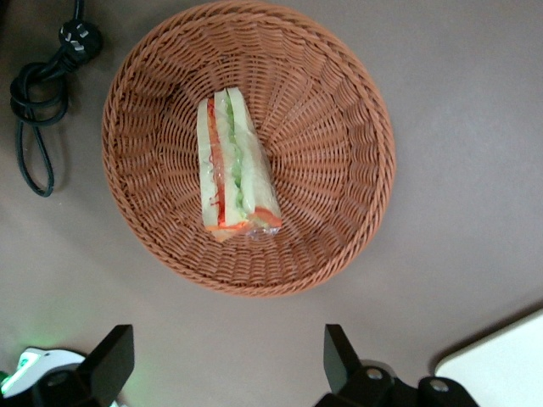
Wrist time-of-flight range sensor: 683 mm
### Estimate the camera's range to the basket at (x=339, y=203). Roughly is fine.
The basket at (x=339, y=203) lies at roughly 36 cm from the camera.

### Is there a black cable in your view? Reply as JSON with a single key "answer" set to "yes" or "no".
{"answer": "yes"}

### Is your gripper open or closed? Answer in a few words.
It is open.

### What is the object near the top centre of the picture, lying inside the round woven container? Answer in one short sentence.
It is a wrapped sandwich.

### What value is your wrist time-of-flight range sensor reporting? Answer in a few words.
683 mm

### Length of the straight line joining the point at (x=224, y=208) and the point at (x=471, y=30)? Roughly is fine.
The distance from the point at (x=224, y=208) to the point at (x=471, y=30) is 27 cm.

